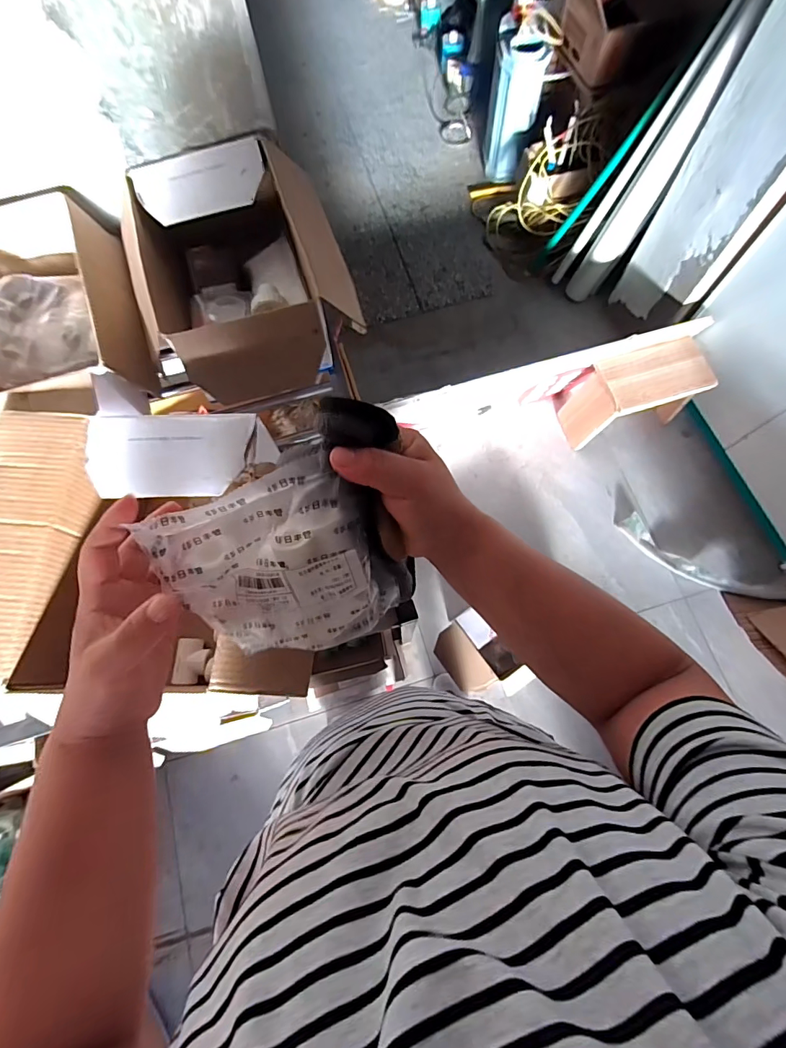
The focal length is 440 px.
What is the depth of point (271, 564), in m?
0.303
